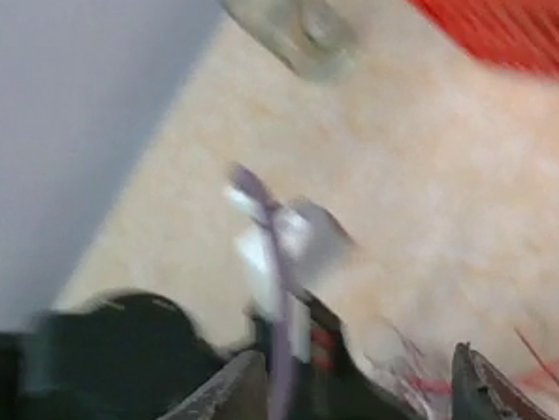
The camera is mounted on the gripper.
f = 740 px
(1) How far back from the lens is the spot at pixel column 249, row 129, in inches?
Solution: It's 28.1 in away.
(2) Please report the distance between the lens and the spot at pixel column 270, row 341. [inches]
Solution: I'd say 15.2 in.
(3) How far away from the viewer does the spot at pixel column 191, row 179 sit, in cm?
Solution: About 73.9 cm from the camera.
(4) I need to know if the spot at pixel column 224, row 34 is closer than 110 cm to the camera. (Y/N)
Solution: Y.
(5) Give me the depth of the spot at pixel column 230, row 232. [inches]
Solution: Looks like 26.4 in.
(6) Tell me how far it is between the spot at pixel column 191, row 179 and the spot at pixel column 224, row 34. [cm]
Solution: Straight line: 16.8 cm.
